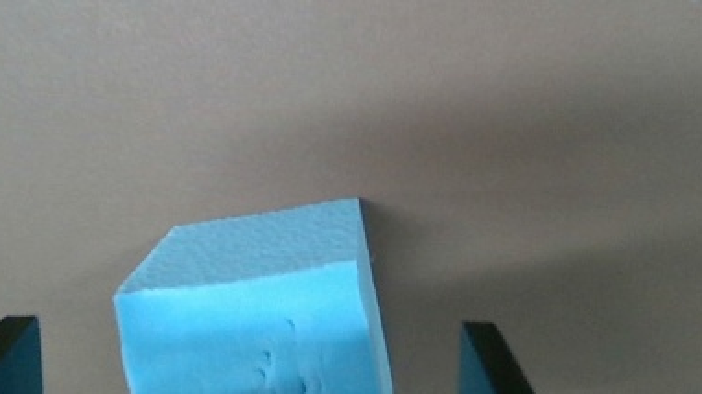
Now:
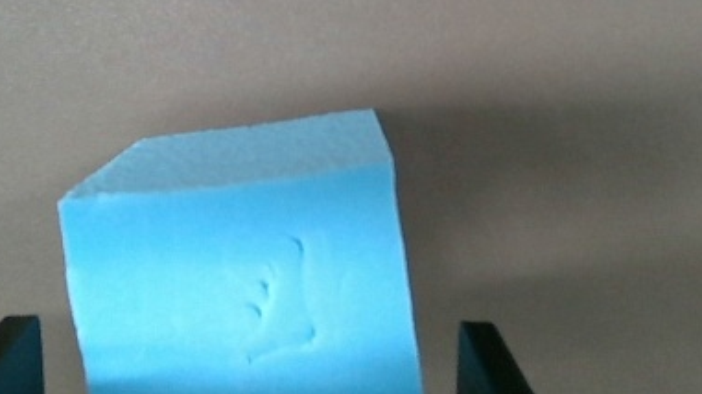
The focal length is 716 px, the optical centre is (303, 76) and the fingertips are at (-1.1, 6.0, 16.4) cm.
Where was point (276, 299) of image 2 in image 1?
[276, 365]
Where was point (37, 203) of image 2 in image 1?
[99, 268]
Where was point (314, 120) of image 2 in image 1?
[310, 209]
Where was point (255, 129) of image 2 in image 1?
[263, 218]
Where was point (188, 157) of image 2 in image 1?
[210, 249]
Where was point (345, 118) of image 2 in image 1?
[333, 208]
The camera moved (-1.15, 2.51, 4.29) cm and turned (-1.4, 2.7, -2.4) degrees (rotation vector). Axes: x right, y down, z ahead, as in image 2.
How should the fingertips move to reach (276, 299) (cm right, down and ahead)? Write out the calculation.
Match in image 1: (276, 365)
Lens distortion: small
With the camera's turn undone = (276, 365) rotated by (1.4, -2.7, 2.4) degrees = (231, 344)
Shift in x = 231 − 276 = -45 px
Pixels from centre = 231 − 303 = -72 px
Depth = (focal length × move right − pixels from centre × move ahead) / shift = (716 × (-1.15) − (-72) × 4.29) / (-45) = (-823.4 − (-308.88)) / (-45) = -514.52 / (-45) = 11.4 cm
Right of the camera = (x − centre x) × depth / focal length = (276 − 303) × 11.4 / 716 = -0.4 cm
Down from the camera = (y − centre y) × depth / focal length = (299 − 76) × 11.4 / 716 = 3.6 cm
From the fingertips = (right, down, depth) − fingertips = (-0.4, 3.6, 11.4) − (-1.1, 6.0, 16.4) = (0.7, -2.4, -5.0) cm
Would the fingertips close on that exact spot? no
